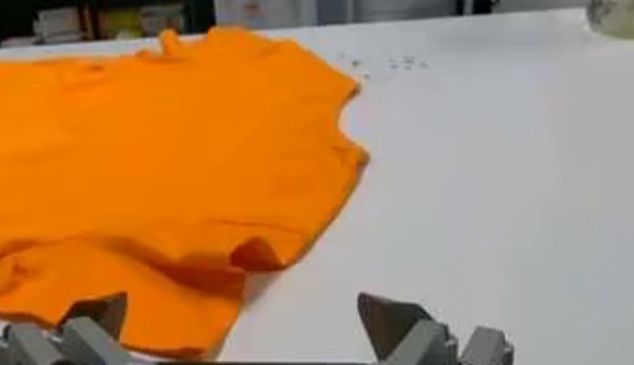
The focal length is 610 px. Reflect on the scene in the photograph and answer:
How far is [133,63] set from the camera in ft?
2.261

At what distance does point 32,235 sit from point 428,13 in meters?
1.890

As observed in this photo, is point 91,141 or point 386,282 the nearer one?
point 386,282

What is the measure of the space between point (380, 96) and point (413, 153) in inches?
4.51

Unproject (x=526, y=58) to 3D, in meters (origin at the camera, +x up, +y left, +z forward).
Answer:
(0.126, -0.206, 0.652)

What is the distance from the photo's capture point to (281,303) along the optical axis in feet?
1.104

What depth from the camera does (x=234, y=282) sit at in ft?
1.101

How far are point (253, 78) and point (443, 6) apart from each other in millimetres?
1595

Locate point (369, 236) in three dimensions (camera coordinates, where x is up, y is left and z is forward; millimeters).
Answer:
(-33, -31, 389)

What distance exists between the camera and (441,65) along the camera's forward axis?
2.116 ft

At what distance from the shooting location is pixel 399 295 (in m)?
0.341

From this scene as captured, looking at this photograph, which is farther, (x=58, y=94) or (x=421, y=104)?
(x=58, y=94)

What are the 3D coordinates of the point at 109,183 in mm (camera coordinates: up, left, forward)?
(-1, 160, 452)

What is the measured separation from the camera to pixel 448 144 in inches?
19.42

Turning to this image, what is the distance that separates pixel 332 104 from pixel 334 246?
0.209 meters

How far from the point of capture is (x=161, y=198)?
1.409 feet

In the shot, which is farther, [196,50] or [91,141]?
[196,50]

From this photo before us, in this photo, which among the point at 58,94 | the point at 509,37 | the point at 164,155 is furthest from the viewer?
the point at 509,37

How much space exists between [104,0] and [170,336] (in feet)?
6.484

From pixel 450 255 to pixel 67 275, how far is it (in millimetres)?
225

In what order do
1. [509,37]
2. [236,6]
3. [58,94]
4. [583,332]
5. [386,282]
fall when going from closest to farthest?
1. [583,332]
2. [386,282]
3. [58,94]
4. [509,37]
5. [236,6]

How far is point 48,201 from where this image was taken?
1.403 feet

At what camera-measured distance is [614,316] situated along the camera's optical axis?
327 millimetres
